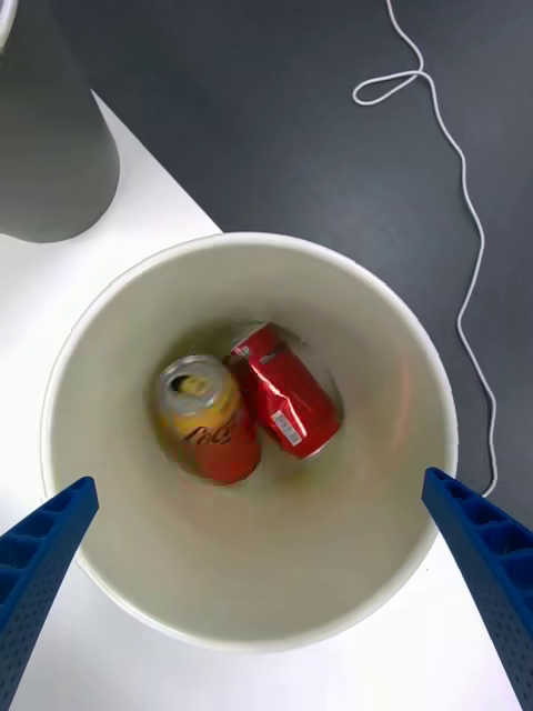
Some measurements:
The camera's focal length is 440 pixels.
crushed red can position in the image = (282, 392)
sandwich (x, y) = Not visible.
